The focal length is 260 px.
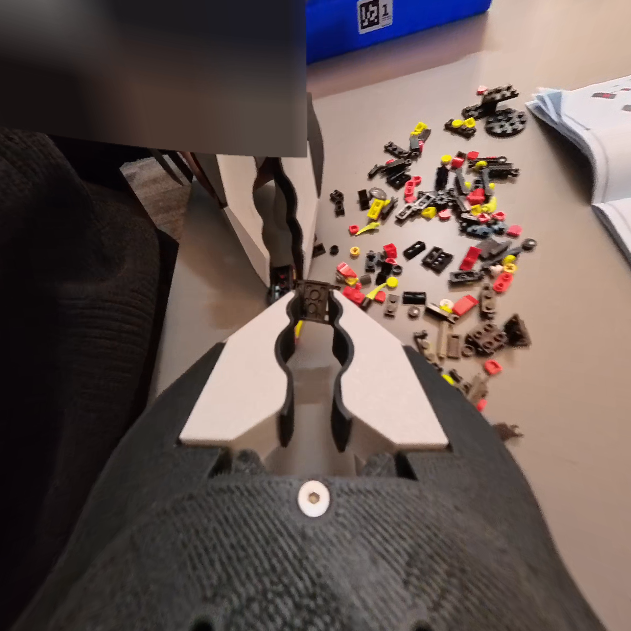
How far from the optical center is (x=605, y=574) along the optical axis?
0.393 ft

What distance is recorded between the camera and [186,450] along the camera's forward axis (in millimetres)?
62

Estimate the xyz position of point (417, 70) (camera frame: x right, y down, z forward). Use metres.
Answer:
(0.116, -0.280, 0.303)

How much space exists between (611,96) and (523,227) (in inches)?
5.45

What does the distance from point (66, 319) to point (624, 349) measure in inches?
13.54

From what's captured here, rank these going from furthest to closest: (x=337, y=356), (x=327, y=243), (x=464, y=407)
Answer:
(x=327, y=243) > (x=337, y=356) > (x=464, y=407)

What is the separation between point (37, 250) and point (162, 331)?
0.319 ft

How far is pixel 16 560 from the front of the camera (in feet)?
0.48

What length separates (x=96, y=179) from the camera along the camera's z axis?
292 millimetres

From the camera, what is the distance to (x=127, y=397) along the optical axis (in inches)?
7.38

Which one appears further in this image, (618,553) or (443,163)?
(443,163)

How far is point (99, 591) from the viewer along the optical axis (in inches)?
1.56

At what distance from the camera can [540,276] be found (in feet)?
0.59

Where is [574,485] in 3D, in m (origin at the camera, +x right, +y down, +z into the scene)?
(0.132, 0.086, 0.134)

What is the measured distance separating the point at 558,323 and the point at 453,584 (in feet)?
0.61

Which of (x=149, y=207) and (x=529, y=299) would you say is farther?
(x=149, y=207)

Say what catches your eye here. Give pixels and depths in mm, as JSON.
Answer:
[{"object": "black studded plate", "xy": [312, 302], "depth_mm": 156}, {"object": "open booklet", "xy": [601, 143], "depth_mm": 184}, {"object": "blue box", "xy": [391, 34], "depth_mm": 333}]

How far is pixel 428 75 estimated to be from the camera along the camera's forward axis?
0.967 feet
